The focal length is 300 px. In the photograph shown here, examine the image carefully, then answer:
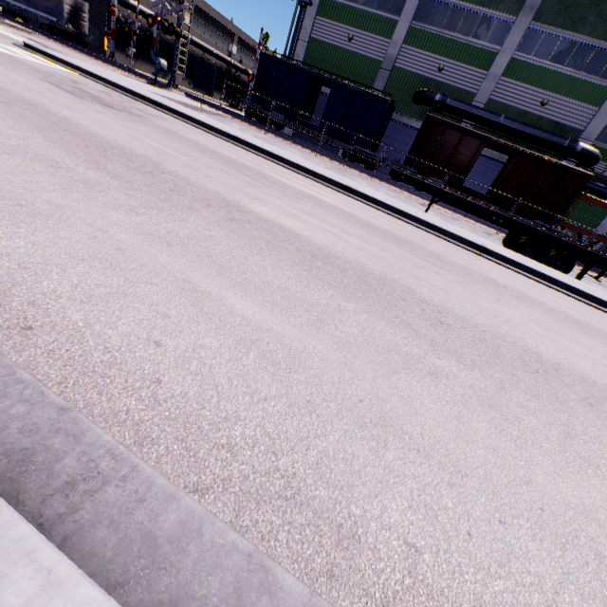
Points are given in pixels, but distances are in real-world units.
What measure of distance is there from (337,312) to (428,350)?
1027 millimetres

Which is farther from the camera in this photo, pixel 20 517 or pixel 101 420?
pixel 101 420

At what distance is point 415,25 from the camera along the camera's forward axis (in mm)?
23766

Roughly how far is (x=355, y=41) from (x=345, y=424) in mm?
33190

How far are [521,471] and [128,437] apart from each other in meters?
2.51

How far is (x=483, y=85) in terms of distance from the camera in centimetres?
2328

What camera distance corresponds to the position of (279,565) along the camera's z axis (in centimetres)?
115

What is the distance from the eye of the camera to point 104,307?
6.74 ft

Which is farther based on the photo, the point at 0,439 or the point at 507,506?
the point at 507,506

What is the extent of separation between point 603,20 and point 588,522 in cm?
3248

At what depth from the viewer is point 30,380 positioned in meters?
1.40

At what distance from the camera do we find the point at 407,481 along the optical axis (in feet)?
5.71

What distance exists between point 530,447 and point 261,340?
2.29 meters

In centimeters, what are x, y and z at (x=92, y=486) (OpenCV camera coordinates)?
(-80, 69, 115)

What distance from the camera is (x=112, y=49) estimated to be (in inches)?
1313

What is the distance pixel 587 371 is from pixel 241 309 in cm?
496

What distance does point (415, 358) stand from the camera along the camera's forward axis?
2.93m

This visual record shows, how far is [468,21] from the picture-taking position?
74.3 ft

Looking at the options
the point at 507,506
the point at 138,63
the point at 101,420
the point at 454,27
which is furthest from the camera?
the point at 138,63

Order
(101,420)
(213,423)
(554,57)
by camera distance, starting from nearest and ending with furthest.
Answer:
1. (101,420)
2. (213,423)
3. (554,57)

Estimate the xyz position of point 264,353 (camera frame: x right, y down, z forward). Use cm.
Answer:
(-29, 37, 223)

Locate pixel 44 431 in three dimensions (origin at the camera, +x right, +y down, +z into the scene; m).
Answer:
(-1.07, 0.52, 1.25)

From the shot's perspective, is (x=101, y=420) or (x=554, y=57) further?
(x=554, y=57)
